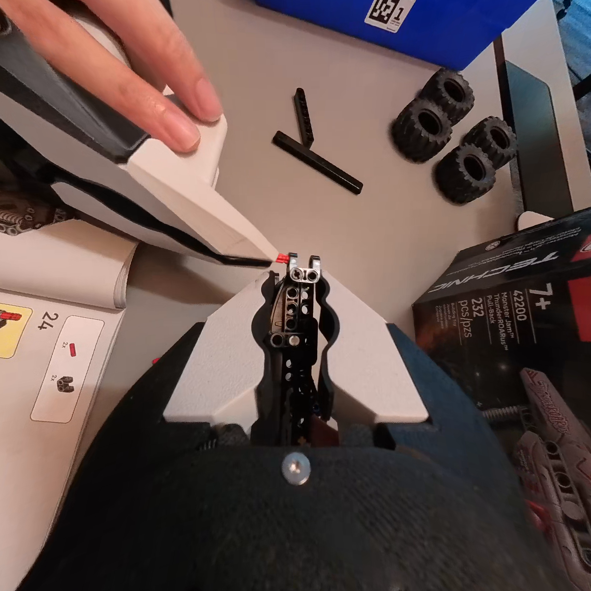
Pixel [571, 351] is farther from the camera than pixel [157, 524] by 76 mm.
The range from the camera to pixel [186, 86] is 95 mm.
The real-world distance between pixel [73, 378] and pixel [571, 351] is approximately 253 mm.
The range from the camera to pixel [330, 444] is 113 mm.
